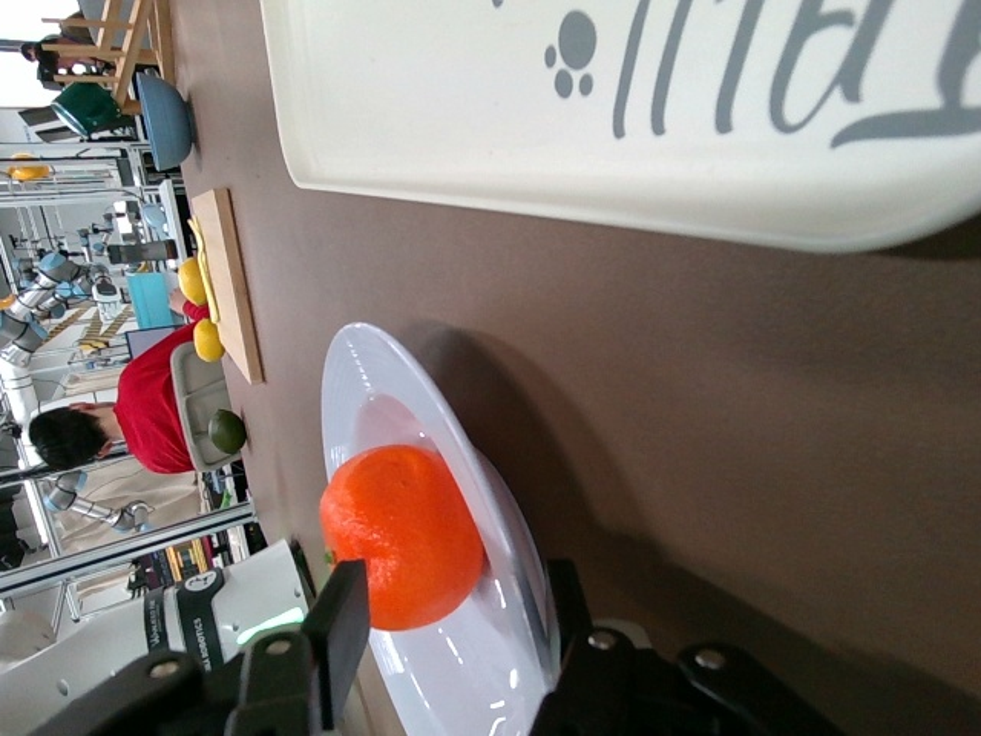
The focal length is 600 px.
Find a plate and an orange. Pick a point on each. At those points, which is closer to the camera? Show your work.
Plate: pixel (468, 673), depth ≈ 26.8 cm
Orange: pixel (393, 506), depth ≈ 20.5 cm
Compare the depths: 20.5 < 26.8
Answer: orange
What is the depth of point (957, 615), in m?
0.096
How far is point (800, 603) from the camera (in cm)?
12.2
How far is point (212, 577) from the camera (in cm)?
73.9
